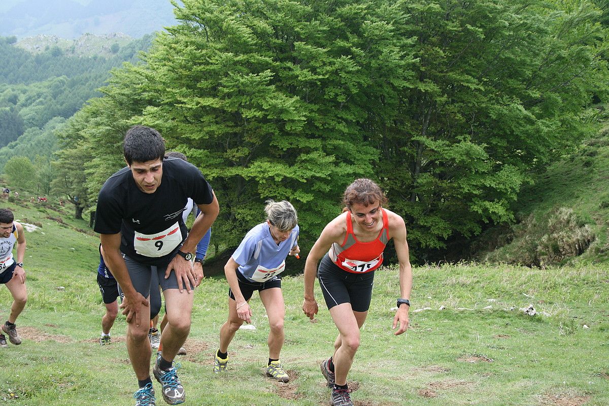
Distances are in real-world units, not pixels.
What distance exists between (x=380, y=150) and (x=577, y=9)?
14387mm

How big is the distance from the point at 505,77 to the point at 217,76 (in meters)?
16.5

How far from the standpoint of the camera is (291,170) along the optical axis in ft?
82.3

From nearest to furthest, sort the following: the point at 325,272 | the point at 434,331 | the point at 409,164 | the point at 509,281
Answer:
1. the point at 325,272
2. the point at 434,331
3. the point at 509,281
4. the point at 409,164

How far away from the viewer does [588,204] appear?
79.0 ft

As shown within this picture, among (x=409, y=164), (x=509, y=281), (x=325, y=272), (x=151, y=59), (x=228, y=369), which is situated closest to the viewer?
(x=325, y=272)

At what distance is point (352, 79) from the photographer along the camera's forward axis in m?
25.9

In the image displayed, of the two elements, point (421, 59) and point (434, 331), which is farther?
point (421, 59)

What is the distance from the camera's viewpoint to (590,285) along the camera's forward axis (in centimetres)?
1431

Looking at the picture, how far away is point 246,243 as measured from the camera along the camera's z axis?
652 centimetres

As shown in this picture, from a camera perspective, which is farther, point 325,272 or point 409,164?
point 409,164

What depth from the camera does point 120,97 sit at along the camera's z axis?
35281 millimetres

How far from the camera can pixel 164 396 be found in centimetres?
496

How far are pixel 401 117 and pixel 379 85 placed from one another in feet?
8.93

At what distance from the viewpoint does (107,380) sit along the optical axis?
6195 millimetres

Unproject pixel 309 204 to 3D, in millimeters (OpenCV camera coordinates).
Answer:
(281, 94, 26422)

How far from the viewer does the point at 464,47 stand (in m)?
28.3

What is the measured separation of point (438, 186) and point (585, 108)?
65.6 ft

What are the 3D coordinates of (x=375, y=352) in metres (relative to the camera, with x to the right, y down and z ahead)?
(1.31, 2.74, 9.16)

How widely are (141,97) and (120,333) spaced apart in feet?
85.7

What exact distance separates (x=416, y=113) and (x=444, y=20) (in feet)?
17.8

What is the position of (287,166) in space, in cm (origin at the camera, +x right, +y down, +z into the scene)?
(-87, -186, 2561)

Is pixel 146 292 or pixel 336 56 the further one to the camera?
pixel 336 56
